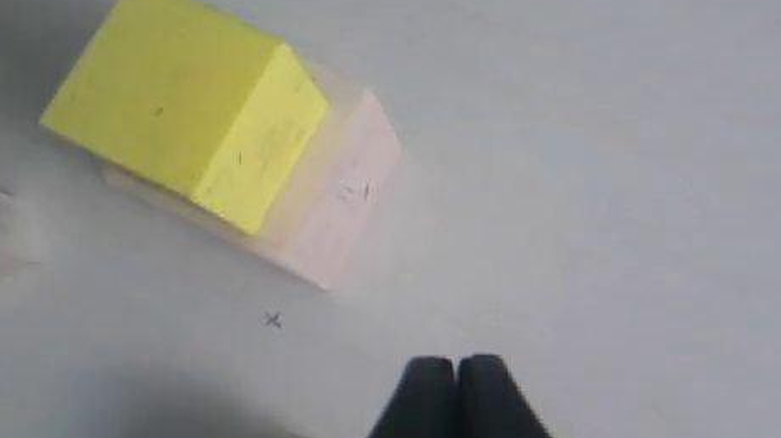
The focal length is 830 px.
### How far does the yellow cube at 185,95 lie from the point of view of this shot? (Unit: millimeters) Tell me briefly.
Roughly 269 millimeters.

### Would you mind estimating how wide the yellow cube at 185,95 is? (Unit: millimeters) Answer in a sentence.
My estimate is 80 millimeters.

